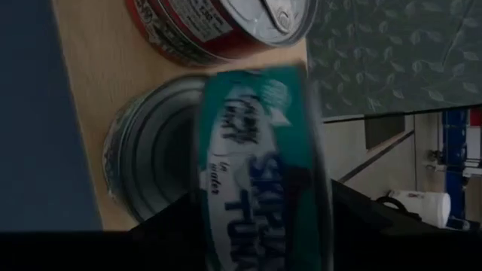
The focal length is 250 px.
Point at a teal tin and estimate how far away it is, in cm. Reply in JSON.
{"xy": [265, 199], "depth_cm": 6.9}
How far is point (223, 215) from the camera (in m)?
0.070
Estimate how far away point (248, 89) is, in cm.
7.6
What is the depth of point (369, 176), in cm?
272.7
